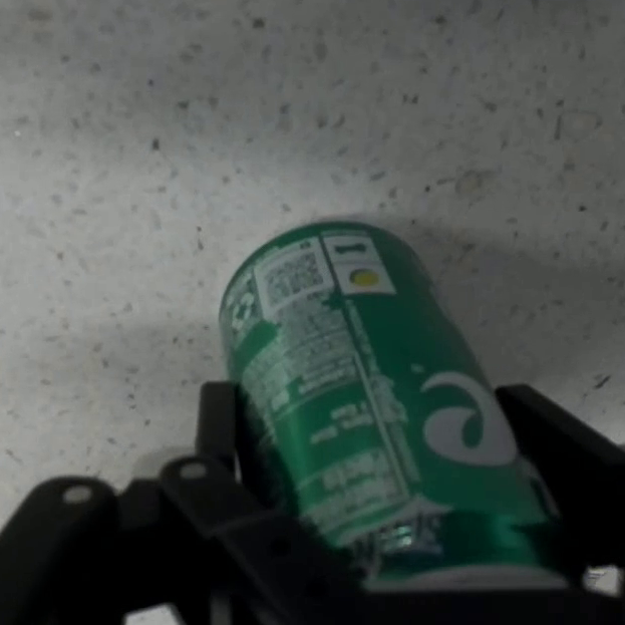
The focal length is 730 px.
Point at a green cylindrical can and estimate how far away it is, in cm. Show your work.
Location: (372, 404)
Edge pixels: (265, 490), (482, 371)
Size in pixels = √((482 - 265)² + (490 - 371)²) = 247 px
Real size ≈ 5.0 cm
Depth = focal length × real size / size in pixels = 730 × 5.0 / 247 = 14.8 cm
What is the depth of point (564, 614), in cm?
8.9
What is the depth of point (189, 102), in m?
0.163
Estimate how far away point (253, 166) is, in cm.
17.5
